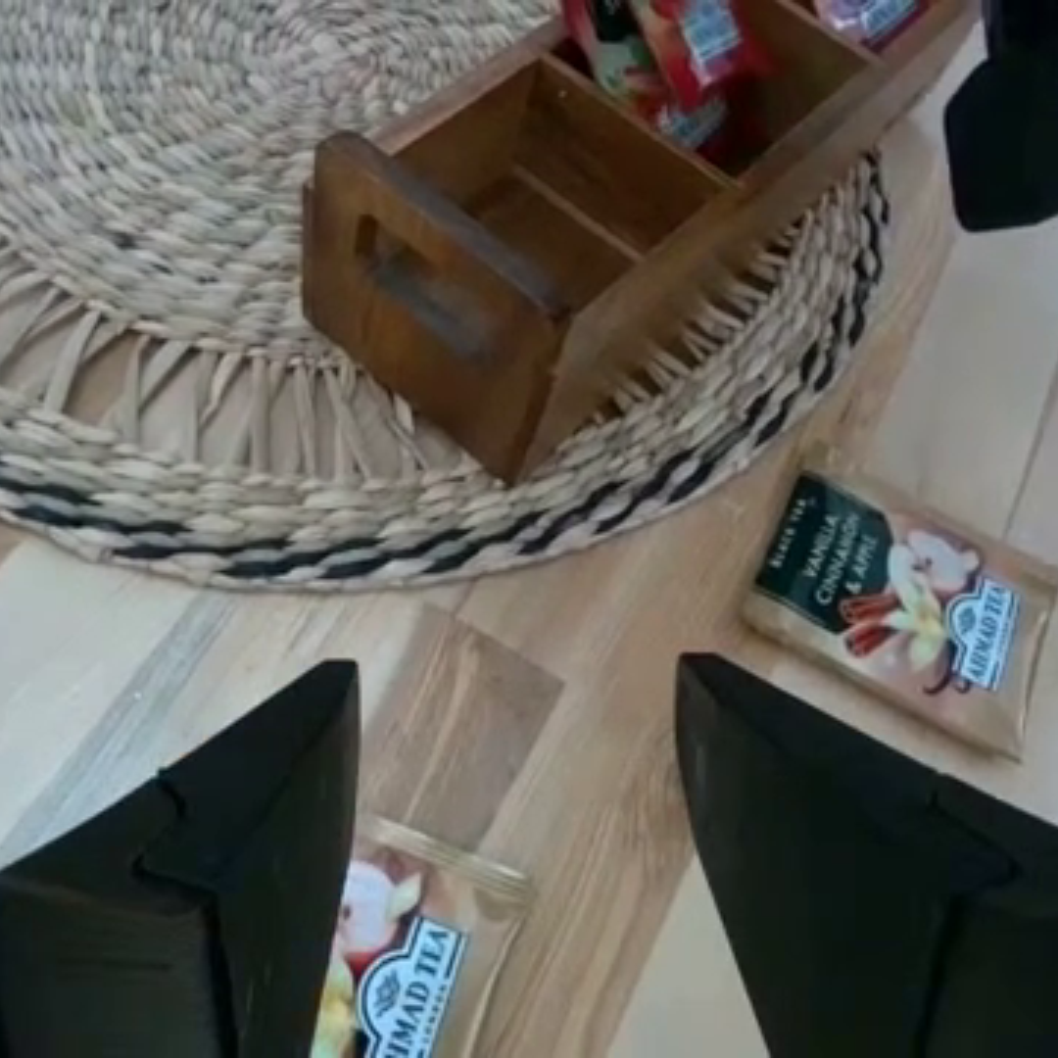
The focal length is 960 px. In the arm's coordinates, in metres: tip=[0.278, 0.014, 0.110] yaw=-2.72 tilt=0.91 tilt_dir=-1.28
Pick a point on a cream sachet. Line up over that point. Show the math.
Cream sachet: at (389, 947)
Where the gripper would land: (399, 895)
Offset right in the image: about -0.002 m
Offset up in the image: about -0.010 m
Image right, in the arm's axes = (cos(yaw), sin(yaw)) = (cos(-2.72), sin(-2.72)) = (-0.912, -0.409)
Image up, in the arm's axes = (-sin(yaw), cos(yaw)) = (0.409, -0.912)
Move = offset right * image right + offset up * image up = -0.002 * (-0.912, -0.409) + (-0.010) * (0.409, -0.912) = (-0.002, 0.010) m
Goal = tip + move = (0.278, 0.014) + (-0.002, 0.010) = (0.276, 0.024) m
Length of the move = sqrt((-0.002)^2 + 0.010^2) = 0.010 m
Lined up already (within 0.02 m)? 0.010 < 0.02, so yes
